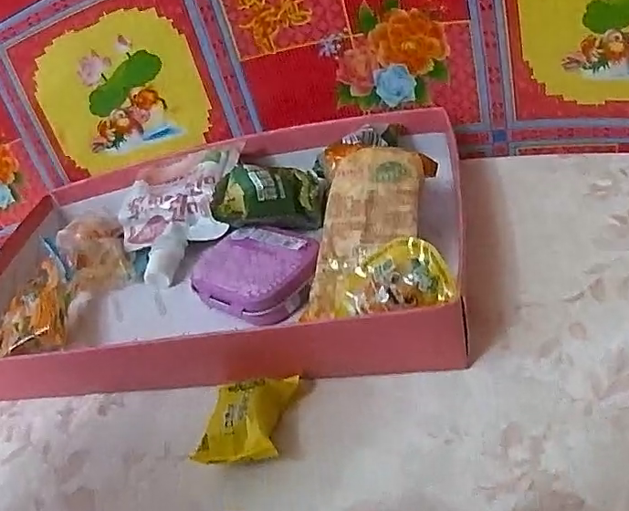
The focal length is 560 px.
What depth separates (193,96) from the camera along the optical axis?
0.329m

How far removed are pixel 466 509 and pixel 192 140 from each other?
0.276m

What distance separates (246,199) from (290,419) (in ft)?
0.365

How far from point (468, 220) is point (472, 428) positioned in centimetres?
12.4

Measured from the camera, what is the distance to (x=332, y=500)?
0.163m

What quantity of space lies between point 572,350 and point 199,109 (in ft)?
0.829

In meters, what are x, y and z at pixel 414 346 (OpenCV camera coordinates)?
(0.034, 0.031, 0.188)

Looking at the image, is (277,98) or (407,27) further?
(277,98)

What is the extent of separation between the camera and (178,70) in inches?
12.54

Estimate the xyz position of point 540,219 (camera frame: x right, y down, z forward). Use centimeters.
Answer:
(10.7, -2.1, 25.5)

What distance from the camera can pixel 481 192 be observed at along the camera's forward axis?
11.31 inches

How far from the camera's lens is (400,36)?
0.957ft

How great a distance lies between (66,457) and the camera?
0.208 m

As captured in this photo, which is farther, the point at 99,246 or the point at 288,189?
the point at 99,246

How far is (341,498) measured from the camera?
0.163 meters

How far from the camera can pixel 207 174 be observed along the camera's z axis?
30.2cm

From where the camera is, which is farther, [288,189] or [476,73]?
[476,73]

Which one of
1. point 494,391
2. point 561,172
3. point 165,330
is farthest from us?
point 561,172

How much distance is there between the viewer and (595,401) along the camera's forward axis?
16.6 centimetres

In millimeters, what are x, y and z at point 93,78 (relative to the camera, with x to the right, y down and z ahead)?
(-138, -118, 325)

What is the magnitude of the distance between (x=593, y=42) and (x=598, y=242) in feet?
0.402

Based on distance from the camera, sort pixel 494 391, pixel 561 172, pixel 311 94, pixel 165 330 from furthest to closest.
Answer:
pixel 311 94, pixel 561 172, pixel 165 330, pixel 494 391

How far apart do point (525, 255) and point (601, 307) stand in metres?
0.046
